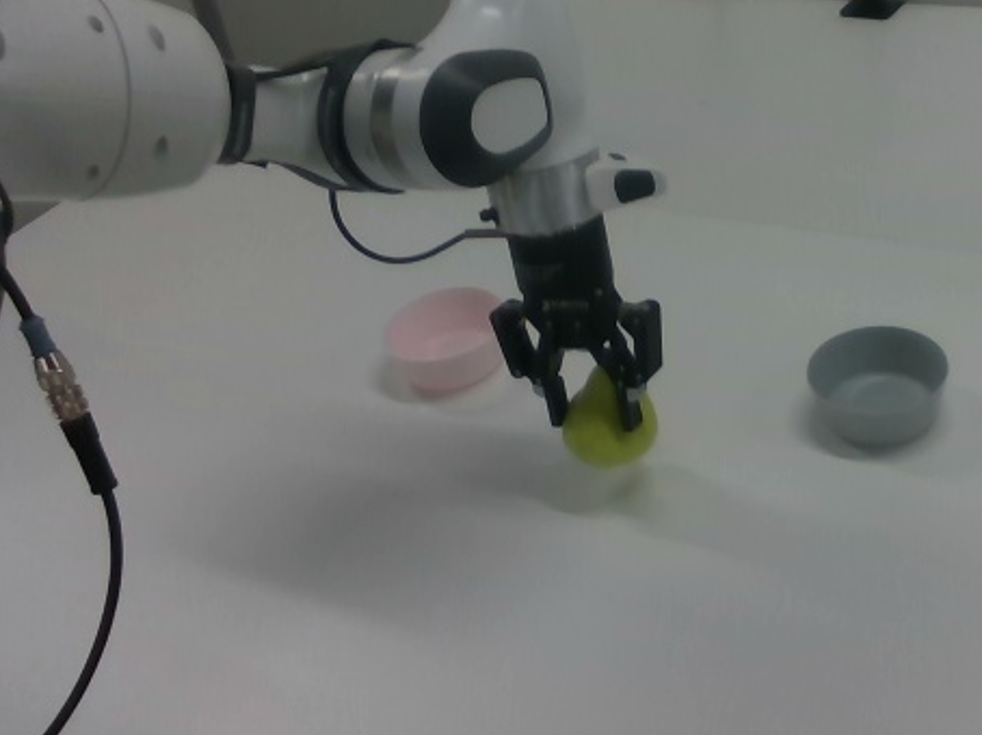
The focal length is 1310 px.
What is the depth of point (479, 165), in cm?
86.1
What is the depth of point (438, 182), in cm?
86.6
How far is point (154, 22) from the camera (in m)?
0.671
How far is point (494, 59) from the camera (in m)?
0.870
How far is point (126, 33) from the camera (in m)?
0.653
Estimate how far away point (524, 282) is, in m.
0.981
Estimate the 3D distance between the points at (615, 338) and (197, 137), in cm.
41.0
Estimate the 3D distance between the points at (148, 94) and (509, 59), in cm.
27.6
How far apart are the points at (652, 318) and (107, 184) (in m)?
0.427
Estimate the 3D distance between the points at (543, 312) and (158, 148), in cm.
39.1
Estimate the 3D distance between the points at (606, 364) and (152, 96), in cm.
43.1
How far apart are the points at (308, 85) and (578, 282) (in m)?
0.236
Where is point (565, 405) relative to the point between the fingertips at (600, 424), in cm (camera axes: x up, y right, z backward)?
1.4, -2.9, -1.4
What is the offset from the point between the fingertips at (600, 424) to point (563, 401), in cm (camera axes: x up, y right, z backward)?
1.8, -3.0, -1.1
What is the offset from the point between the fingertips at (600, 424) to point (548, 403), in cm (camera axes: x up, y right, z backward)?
1.7, -4.1, 0.1
